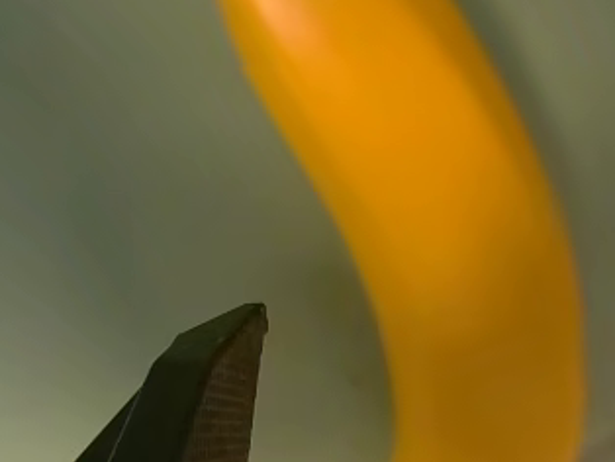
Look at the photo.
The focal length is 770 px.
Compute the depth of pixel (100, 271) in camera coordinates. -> Estimated at 14.2 centimeters.
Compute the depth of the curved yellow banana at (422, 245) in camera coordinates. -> Estimated at 13.2 centimeters.
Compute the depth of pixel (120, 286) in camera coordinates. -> Estimated at 14.4 centimeters.
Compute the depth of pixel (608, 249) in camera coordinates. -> Estimated at 15.9 centimeters.
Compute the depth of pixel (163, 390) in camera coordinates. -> Estimated at 10.1 centimeters.
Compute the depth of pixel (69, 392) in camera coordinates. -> Estimated at 14.8 centimeters.
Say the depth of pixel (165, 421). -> Approximately 9.6 centimeters.
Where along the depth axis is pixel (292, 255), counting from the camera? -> 14.7 centimeters or so.
